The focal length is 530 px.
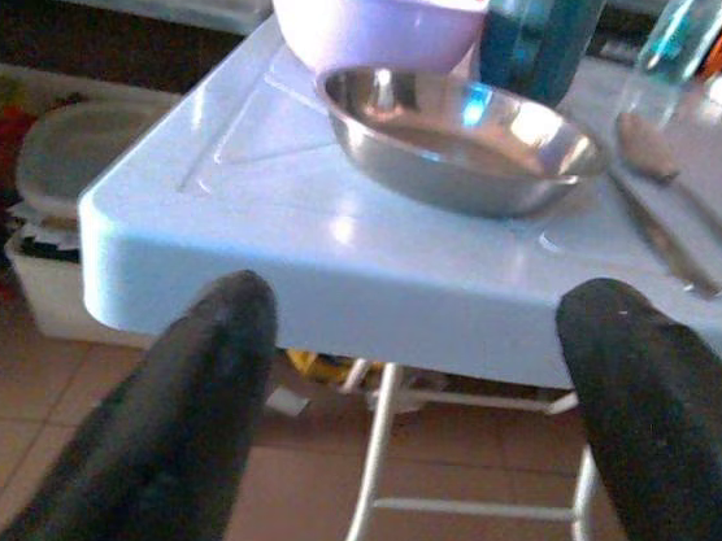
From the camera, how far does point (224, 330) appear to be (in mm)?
78

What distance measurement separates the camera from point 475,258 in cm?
20.1

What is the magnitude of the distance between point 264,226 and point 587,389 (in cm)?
13.2

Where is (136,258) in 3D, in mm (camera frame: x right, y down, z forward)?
(-74, -4, 176)

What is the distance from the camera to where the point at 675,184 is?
32.5cm

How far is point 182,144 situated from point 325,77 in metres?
0.089

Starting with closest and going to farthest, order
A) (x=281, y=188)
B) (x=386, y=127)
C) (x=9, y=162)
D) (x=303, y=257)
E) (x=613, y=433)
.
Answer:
(x=613, y=433), (x=303, y=257), (x=281, y=188), (x=386, y=127), (x=9, y=162)

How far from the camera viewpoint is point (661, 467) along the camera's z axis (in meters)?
0.065

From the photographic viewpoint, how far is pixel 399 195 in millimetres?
242

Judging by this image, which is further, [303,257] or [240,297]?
[303,257]

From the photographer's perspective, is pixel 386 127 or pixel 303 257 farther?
pixel 386 127

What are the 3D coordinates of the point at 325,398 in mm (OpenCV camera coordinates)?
(-69, 250, 1018)

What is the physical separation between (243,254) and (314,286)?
0.026 metres

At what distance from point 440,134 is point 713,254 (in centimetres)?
15.8

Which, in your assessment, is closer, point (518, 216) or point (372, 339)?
point (372, 339)

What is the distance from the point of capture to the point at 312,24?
14.29 inches

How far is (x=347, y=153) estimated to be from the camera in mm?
257

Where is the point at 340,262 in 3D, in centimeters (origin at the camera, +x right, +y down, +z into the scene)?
(-0.7, -0.3, 17.9)

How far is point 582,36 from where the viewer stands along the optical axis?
0.370m

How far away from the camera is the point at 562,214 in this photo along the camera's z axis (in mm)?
256

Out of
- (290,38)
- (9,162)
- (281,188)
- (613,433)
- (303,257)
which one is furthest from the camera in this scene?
(9,162)

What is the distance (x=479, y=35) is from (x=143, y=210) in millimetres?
307

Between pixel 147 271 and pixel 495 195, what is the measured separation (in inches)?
5.66
